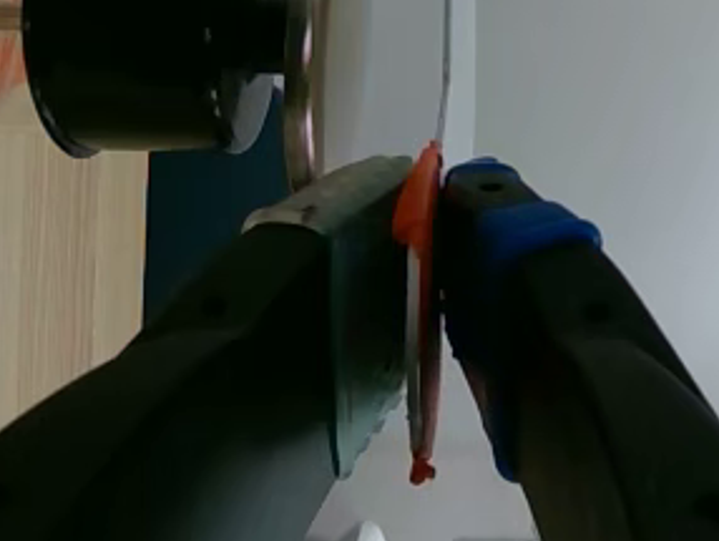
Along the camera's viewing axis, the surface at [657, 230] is 1.63 meters out.
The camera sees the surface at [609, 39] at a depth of 1.24 meters.
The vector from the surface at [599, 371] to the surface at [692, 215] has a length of 1.59 meters.
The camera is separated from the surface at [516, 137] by 1.45 meters.
